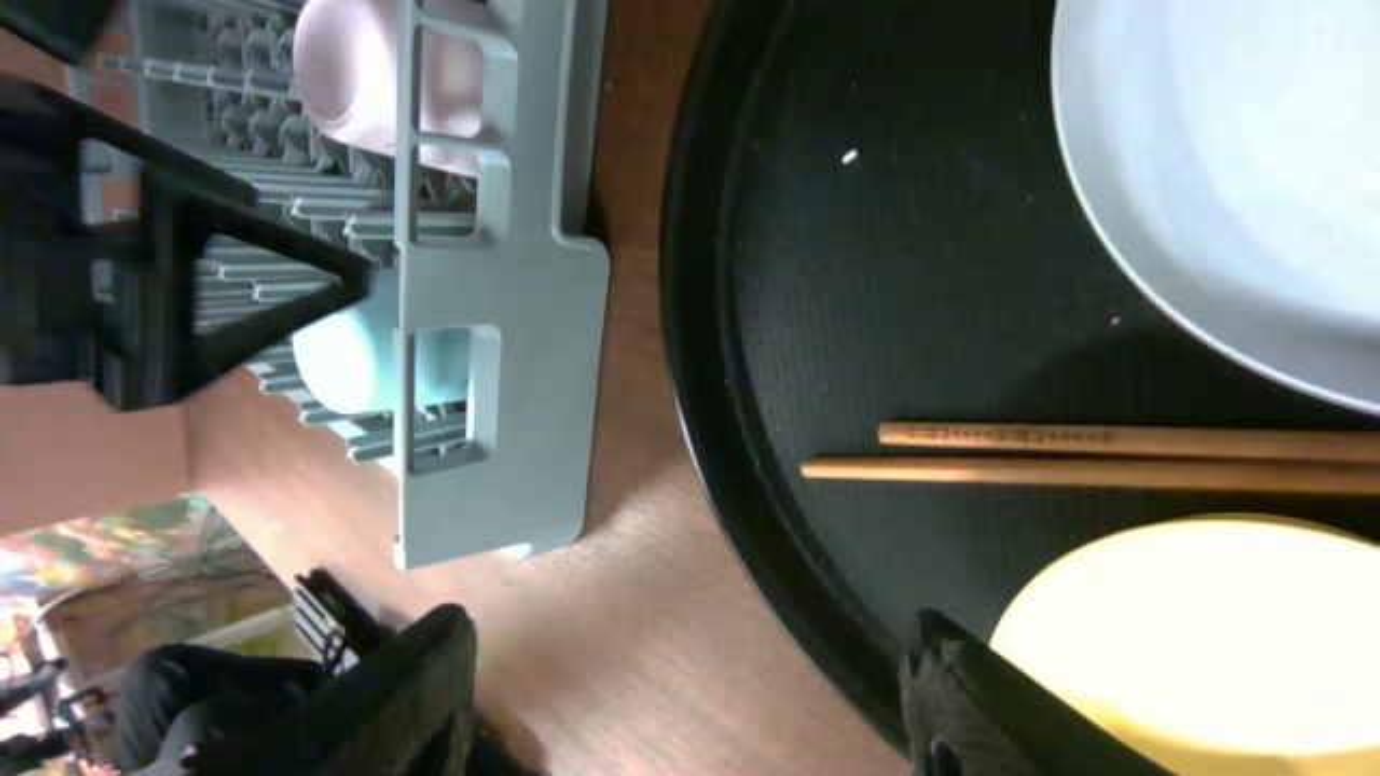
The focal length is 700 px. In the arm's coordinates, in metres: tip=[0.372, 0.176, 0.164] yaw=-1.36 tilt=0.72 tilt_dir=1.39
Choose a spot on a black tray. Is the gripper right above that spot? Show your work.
Black tray: pixel (893, 287)
Where the gripper would land: (1013, 428)
Offset right in the image ≈ -0.044 m
Offset up in the image ≈ 0.043 m
Image right, in the arm's axes = (cos(yaw), sin(yaw)) = (cos(-1.36), sin(-1.36)) = (0.209, -0.978)
Image up, in the arm's axes = (-sin(yaw), cos(yaw)) = (0.978, 0.209)
Move = offset right × image right + offset up × image up = -0.044 × (0.209, -0.978) + 0.043 × (0.978, 0.209) = (0.033, 0.052) m
New position = tip + move = (0.372, 0.176) + (0.033, 0.052) = (0.405, 0.228) m
Length of the move = √(0.033² + 0.052²) = 0.062 m
Lined up (within 0.02 m)? 0.062 ≥ 0.02, so no
